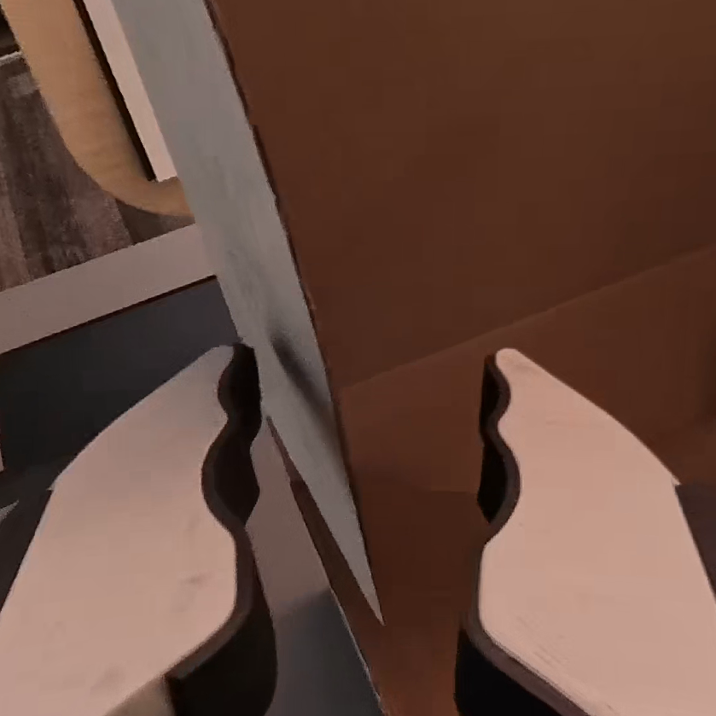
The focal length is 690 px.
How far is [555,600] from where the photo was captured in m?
0.074

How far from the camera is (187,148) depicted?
13.3 centimetres

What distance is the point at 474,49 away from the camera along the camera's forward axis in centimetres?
18.4

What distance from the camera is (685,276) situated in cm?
29.9

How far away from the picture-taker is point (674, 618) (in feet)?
0.235

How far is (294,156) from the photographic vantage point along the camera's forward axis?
18.7cm

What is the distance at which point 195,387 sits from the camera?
0.114 m

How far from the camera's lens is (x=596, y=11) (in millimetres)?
191

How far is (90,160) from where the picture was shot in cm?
30.0
